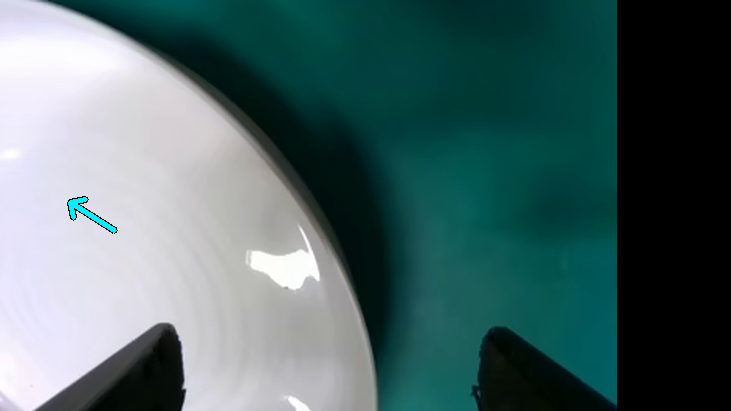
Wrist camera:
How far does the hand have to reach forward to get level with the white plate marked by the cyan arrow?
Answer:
6.1 centimeters
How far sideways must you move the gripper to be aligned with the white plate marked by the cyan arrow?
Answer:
7.8 centimeters left
